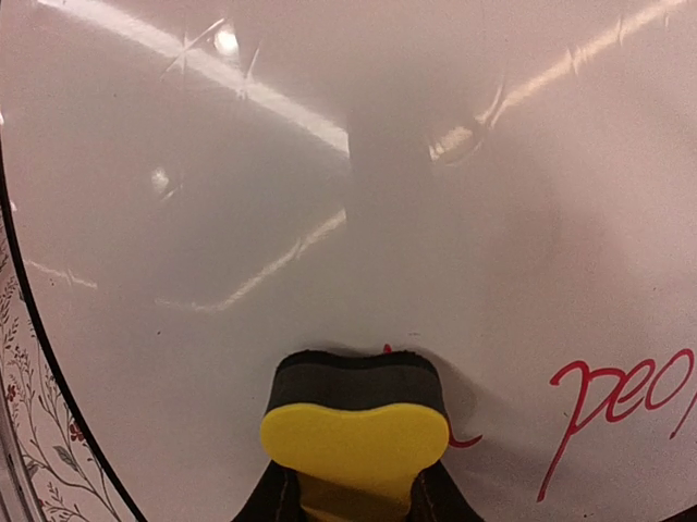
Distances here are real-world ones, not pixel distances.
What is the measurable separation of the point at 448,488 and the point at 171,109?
0.112 m

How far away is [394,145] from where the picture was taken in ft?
0.253

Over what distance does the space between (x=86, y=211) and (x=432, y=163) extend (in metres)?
0.095

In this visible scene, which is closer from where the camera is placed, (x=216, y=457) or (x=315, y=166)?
(x=315, y=166)

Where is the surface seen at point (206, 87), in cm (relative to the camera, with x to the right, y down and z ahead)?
(-3.4, -4.1, 7.7)

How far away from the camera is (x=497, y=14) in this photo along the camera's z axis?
6.7 cm

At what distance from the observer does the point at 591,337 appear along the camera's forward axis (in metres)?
0.083

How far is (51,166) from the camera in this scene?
0.085 m

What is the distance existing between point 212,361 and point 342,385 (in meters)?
0.041

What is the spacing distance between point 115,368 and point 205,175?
0.229 ft

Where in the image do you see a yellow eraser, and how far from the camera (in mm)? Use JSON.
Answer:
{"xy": [356, 434], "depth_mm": 67}

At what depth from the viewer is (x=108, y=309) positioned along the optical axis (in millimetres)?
94

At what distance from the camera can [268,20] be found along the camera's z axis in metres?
0.072

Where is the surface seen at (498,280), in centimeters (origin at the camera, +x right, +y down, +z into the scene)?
(3.4, 0.5, 8.2)

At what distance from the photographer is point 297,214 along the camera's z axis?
0.271 ft

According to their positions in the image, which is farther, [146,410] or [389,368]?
[146,410]

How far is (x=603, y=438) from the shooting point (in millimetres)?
91
